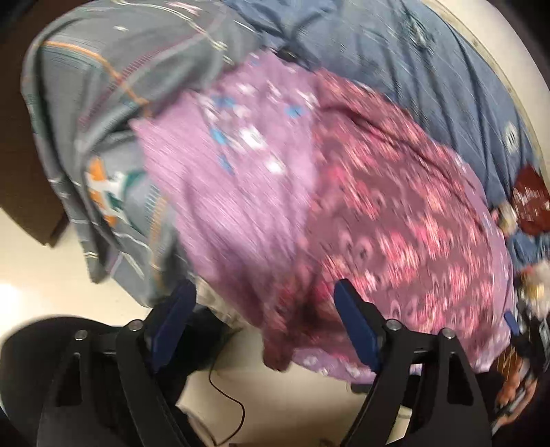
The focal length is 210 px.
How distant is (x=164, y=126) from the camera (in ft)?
0.468

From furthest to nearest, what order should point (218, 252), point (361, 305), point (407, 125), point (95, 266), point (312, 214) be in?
point (95, 266), point (407, 125), point (312, 214), point (218, 252), point (361, 305)

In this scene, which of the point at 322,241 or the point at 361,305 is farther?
the point at 322,241

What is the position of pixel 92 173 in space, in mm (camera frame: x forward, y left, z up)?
(164, 182, 55)

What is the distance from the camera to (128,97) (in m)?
0.147

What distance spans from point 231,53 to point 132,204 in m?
0.303

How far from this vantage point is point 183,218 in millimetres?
124

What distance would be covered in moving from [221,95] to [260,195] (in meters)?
0.137

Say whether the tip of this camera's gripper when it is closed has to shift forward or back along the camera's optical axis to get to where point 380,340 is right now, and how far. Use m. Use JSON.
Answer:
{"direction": "back", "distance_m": 0.068}

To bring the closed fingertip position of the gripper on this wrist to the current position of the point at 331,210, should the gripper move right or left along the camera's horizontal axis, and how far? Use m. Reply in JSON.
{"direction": "right", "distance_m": 0.052}

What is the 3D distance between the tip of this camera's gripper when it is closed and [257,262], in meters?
0.013

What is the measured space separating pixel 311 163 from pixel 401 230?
0.375ft

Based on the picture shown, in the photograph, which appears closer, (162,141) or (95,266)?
(162,141)

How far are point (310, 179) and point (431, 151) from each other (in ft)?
1.083

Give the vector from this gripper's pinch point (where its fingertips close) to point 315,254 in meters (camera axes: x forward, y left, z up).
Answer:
(0.015, -0.036, 0.014)

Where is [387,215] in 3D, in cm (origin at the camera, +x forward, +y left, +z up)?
(18.5, -12.1, 1.0)

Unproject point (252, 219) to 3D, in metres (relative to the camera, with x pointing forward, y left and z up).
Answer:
(0.138, 0.008, 0.004)

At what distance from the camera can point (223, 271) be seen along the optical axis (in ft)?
0.443

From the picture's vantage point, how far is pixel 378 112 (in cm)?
29.6

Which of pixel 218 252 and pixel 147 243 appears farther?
pixel 147 243

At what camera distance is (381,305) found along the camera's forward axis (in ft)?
0.512

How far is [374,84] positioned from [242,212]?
52.1 centimetres

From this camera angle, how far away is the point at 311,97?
27.8 centimetres

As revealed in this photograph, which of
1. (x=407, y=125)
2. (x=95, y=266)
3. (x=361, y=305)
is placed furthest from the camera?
(x=95, y=266)

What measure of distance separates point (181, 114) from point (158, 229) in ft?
0.352

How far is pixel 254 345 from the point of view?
0.503 metres

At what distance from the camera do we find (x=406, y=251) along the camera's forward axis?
0.176 m
